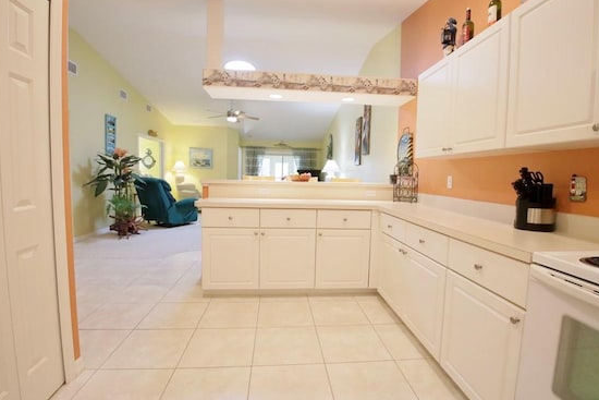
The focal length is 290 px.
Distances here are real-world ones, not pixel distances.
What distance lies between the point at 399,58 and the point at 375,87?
95 centimetres

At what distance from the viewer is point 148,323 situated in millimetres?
2196

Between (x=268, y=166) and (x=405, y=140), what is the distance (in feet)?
25.0

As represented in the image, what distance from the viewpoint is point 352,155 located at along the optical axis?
241 inches

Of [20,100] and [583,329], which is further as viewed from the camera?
[20,100]

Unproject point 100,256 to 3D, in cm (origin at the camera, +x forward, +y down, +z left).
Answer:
(378, 72, 256)

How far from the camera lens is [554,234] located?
1420 mm

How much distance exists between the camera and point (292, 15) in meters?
3.25

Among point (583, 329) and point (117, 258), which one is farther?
point (117, 258)

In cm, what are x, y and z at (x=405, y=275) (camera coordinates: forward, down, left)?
(204, 53, -76)

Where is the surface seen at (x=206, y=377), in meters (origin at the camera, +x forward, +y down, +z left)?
(1.63, 0.98, 0.51)

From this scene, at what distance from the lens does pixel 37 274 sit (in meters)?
1.35

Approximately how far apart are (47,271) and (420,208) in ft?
8.15

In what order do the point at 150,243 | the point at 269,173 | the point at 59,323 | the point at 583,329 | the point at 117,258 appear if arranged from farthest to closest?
the point at 269,173
the point at 150,243
the point at 117,258
the point at 59,323
the point at 583,329

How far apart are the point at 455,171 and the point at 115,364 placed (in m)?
2.72

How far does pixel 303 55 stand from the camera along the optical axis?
15.1 feet

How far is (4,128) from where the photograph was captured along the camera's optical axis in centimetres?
116

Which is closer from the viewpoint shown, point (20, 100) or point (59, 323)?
point (20, 100)

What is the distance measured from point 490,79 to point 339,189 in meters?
1.77

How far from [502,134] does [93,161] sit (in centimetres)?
571

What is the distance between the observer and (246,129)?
933cm

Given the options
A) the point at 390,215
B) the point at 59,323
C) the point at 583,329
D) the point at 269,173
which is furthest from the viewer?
the point at 269,173

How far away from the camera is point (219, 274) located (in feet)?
8.34
